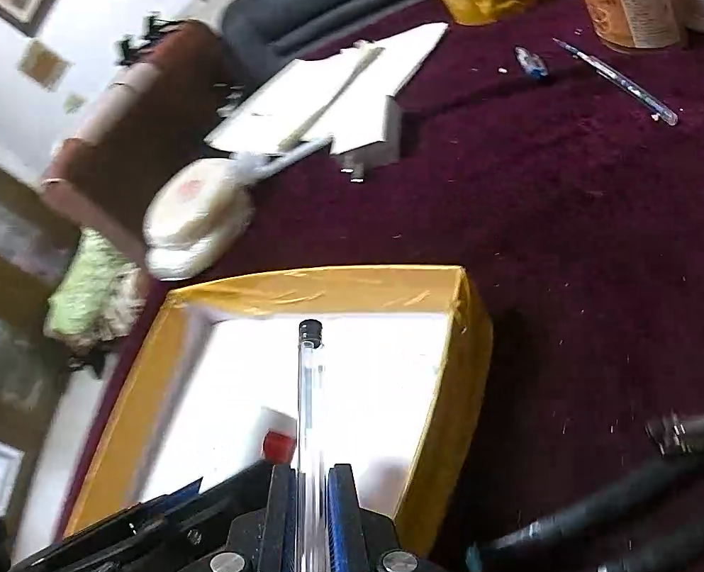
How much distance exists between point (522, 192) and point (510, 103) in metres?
0.098

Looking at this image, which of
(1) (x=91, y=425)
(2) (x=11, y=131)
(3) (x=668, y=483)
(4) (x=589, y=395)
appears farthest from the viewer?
(2) (x=11, y=131)

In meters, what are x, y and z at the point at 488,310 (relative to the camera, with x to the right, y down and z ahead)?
(0.066, 0.010, 0.205)

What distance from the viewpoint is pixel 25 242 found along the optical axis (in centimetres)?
255.0

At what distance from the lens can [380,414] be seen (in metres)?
0.198

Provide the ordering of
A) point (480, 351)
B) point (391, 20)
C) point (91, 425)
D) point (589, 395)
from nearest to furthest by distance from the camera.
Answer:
point (589, 395) → point (480, 351) → point (91, 425) → point (391, 20)

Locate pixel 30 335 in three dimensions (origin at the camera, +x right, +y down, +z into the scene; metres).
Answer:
(-2.249, 0.251, 2.463)

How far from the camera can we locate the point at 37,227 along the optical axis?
2.645m

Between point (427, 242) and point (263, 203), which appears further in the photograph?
point (263, 203)

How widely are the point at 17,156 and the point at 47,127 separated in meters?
0.565

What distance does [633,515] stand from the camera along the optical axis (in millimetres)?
117

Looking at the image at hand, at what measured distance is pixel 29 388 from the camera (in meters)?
2.373

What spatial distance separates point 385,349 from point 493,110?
0.652ft

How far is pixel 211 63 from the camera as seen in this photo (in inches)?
60.84

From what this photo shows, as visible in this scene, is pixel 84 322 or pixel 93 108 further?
pixel 84 322

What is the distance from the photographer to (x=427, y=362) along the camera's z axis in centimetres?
20.0

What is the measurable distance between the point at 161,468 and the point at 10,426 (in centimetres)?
300.5

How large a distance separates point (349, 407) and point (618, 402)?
127 millimetres

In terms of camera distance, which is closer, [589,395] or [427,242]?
[589,395]

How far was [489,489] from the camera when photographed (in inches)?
6.07

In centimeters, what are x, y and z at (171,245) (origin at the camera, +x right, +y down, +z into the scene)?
(-16.7, -4.3, 38.5)

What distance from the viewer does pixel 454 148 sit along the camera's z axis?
29.0cm

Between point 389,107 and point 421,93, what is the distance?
57 mm
